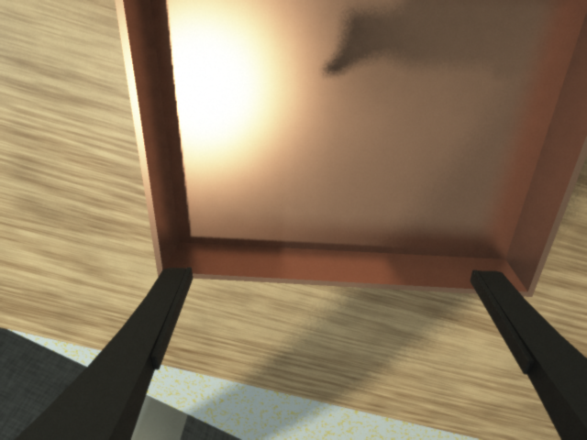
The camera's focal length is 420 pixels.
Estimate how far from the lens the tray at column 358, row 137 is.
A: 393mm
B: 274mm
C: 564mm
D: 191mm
B

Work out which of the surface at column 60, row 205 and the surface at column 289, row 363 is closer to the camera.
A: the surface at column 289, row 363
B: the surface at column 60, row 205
B

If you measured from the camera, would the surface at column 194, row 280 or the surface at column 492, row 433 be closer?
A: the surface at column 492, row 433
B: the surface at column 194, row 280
B

